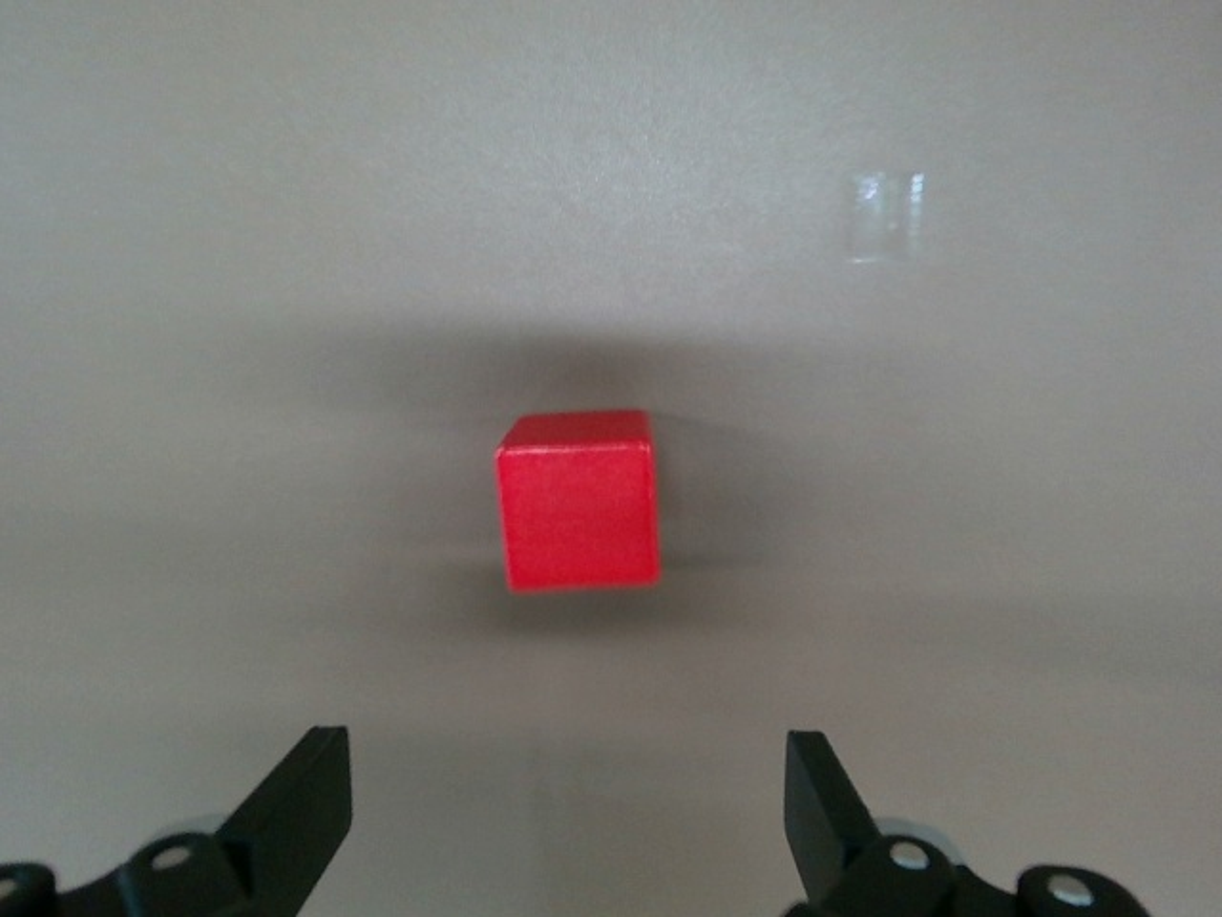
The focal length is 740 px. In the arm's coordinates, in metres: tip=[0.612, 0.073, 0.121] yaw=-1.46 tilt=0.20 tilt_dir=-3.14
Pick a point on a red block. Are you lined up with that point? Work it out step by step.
Red block: at (575, 472)
Spot straight below the gripper: (591, 576)
Offset right in the image ~ -0.004 m
Offset up in the image ~ 0.036 m
Image right, in the arm's axes = (cos(yaw), sin(yaw)) = (cos(-1.46), sin(-1.46)) = (0.111, -0.994)
Image up, in the arm's axes = (-sin(yaw), cos(yaw)) = (0.994, 0.111)
Move = offset right * image right + offset up * image up = -0.004 * (0.111, -0.994) + 0.036 * (0.994, 0.111) = (0.035, 0.008) m
New position = tip + move = (0.612, 0.073) + (0.035, 0.008) = (0.647, 0.081) m
Distance to move = sqrt(0.035**2 + 0.008**2) = 0.036 m
Lined up (within 0.02 m)? 0.036 >= 0.02, so no
